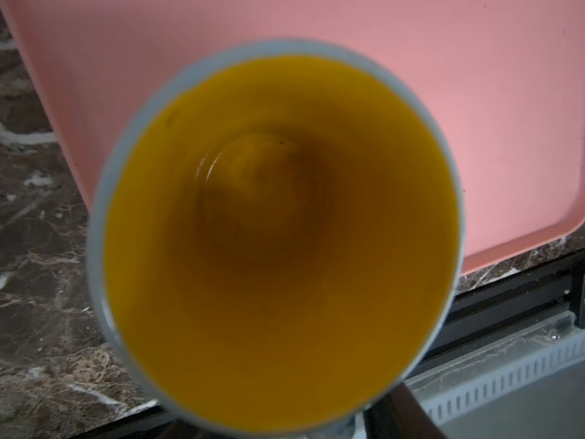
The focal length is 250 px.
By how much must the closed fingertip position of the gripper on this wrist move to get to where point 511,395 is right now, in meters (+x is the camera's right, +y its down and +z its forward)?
(0.237, 0.128, 0.165)

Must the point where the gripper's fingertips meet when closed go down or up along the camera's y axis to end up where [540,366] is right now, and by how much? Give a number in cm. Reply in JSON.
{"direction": "down", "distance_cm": 10.0}

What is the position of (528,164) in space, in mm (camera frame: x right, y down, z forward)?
(200, -43, 201)

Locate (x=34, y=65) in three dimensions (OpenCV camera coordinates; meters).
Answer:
(-0.122, -0.068, 0.120)

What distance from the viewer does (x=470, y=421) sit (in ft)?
0.833

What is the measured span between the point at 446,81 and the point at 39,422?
357 mm

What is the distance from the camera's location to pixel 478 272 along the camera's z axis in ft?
0.719

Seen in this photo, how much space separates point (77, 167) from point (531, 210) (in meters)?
0.336

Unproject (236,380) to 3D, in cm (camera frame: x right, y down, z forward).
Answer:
(-1.5, 4.1, 6.8)

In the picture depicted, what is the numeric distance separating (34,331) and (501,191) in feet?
1.153

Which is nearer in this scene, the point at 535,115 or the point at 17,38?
the point at 17,38

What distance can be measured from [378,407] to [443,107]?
0.617 feet

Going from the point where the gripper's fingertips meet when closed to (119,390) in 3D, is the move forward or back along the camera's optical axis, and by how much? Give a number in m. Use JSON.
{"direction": "forward", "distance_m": 0.083}

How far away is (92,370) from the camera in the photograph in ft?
0.558

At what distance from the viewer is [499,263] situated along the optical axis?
8.76 inches

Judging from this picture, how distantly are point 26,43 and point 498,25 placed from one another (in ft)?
0.926

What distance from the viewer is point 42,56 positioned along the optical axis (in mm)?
124

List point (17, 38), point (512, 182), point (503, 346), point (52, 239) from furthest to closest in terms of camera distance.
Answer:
point (503, 346), point (512, 182), point (52, 239), point (17, 38)

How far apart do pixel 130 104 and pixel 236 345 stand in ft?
0.443

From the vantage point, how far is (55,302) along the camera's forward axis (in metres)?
0.157

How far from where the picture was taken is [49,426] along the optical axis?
0.565 ft

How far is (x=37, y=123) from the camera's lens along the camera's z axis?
0.136m

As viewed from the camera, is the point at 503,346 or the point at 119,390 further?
the point at 503,346

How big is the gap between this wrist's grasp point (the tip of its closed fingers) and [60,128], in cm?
15.6

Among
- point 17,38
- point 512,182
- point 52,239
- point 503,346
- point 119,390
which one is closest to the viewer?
point 17,38

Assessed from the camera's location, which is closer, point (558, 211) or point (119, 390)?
point (119, 390)

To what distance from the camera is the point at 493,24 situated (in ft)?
0.561
